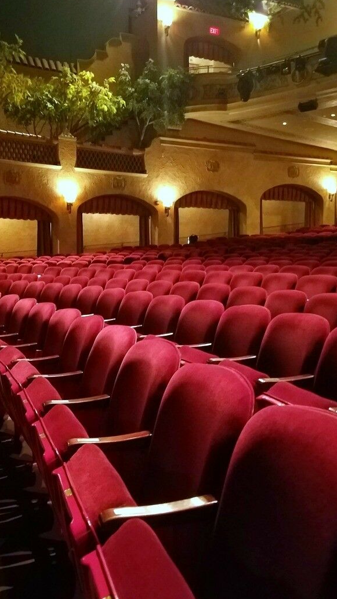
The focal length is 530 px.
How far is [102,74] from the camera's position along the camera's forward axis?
9928 millimetres

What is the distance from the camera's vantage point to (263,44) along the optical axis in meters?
11.1

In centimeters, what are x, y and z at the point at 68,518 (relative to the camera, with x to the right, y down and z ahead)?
(-17, 36, 86)

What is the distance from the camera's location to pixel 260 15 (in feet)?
36.1

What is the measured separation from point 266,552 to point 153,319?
1.71m

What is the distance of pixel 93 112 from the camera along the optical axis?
804 centimetres

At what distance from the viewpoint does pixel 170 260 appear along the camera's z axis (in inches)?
178

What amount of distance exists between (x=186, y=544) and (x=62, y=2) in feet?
37.2

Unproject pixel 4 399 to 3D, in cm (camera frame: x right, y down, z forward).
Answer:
(-56, 34, 178)

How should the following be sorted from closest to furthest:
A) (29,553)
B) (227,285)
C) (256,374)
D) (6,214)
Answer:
(29,553), (256,374), (227,285), (6,214)

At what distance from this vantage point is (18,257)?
731cm

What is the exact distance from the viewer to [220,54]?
10949 millimetres

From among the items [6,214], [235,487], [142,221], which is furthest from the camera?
[142,221]

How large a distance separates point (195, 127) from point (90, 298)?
746 centimetres

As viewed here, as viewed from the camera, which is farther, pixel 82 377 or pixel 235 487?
pixel 82 377

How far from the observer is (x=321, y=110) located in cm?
872

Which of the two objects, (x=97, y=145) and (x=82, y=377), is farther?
(x=97, y=145)

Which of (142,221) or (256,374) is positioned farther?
(142,221)

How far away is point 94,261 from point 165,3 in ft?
23.2

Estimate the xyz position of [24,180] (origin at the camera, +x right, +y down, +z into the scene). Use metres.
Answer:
(-1.98, -1.64, 7.30)

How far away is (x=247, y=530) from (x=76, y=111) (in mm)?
8118

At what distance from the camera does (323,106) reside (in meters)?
8.50

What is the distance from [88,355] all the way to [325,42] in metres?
7.62
